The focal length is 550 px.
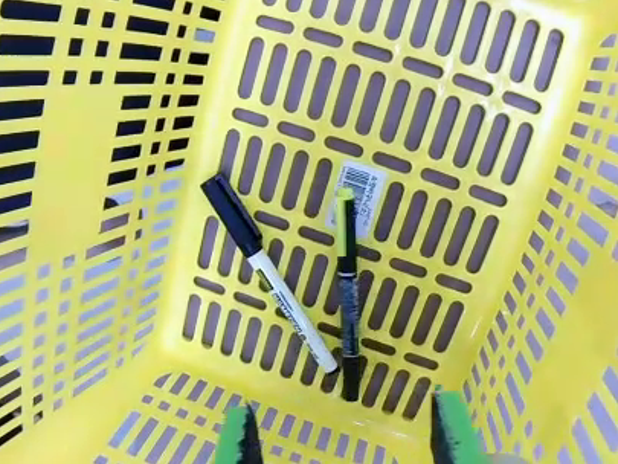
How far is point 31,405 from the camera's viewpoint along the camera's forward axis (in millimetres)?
237

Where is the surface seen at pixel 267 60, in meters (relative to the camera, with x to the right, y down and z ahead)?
(-0.023, -0.095, 0.295)

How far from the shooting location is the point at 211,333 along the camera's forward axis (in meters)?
0.349

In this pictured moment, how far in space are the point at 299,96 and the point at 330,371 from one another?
0.539 feet

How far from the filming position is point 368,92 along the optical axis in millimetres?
289

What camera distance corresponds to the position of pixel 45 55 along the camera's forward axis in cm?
17.6

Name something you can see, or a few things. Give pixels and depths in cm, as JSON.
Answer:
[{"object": "marker", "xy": [267, 275], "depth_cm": 31.7}, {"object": "basket floor", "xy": [464, 196], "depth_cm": 29.3}, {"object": "thin black pen", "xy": [345, 289], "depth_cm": 30.3}]

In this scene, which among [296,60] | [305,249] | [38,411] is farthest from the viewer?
[305,249]

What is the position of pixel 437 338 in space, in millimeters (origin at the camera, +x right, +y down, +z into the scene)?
(76, 62, 317)

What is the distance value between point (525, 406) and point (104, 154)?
21.6 cm

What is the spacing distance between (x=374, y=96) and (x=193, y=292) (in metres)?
0.164

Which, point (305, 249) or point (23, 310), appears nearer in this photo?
point (23, 310)

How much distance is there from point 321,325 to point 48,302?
0.163 metres

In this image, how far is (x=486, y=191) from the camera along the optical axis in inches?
11.41

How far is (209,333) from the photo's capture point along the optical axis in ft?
1.145

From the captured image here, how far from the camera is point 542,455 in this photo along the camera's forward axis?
189mm

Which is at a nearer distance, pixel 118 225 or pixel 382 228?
pixel 118 225

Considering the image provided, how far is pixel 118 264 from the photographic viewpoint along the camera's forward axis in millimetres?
274
